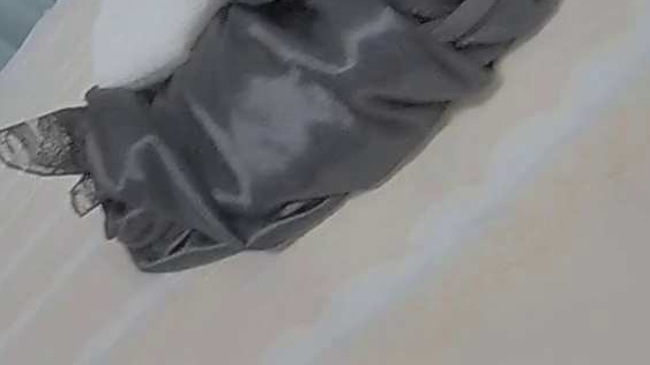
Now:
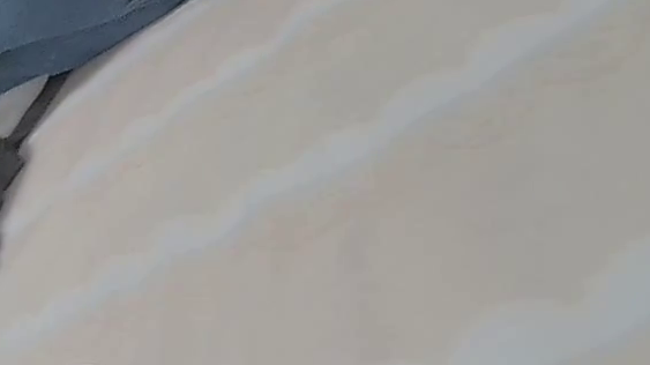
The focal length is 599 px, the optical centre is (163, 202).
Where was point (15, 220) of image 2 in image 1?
out of view
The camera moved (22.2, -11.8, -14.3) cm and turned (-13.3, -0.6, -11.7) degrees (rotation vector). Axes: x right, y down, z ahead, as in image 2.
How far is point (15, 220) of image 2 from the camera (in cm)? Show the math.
Same point in image 1: out of view, so can't triangulate
Depth ≈ 29.8 cm
